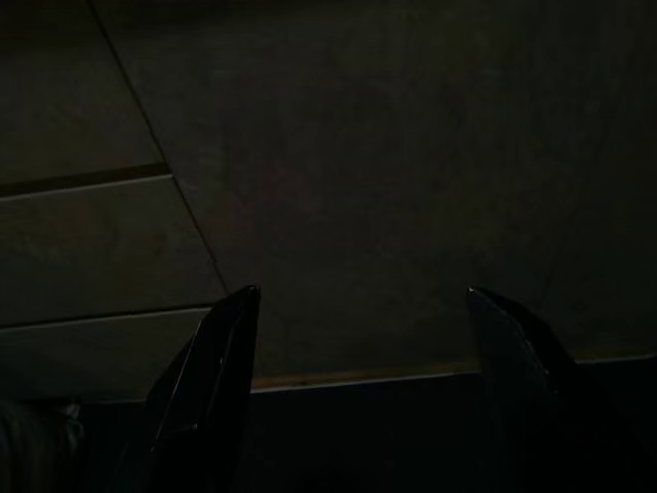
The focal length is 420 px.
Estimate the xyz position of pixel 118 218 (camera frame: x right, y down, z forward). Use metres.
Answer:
(-0.275, -0.022, 0.542)

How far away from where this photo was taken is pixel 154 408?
0.068 metres

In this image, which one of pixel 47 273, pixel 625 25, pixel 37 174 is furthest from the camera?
pixel 47 273

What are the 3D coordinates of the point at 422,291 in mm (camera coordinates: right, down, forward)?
(153, 90, 662)

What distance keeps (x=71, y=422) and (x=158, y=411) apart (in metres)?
1.012

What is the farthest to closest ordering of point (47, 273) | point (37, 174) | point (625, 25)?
1. point (47, 273)
2. point (37, 174)
3. point (625, 25)

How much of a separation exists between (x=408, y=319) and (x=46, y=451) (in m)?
0.715

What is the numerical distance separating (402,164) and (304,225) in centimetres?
15.4

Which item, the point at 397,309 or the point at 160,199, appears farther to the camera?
the point at 397,309

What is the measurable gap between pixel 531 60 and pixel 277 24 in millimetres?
253

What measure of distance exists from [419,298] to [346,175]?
279mm

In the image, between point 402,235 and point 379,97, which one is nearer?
point 379,97

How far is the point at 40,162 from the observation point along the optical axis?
481 mm

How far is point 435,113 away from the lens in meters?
0.448

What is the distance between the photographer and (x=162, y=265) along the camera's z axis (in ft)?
1.992

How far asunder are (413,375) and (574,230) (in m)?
0.439

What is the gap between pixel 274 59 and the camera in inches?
15.94

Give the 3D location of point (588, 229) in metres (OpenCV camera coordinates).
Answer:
(0.369, -0.007, 0.575)

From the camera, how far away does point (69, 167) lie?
48.6 centimetres

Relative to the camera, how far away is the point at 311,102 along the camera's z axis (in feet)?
1.431

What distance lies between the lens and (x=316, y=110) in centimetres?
44.3

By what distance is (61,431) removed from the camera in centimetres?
82.2
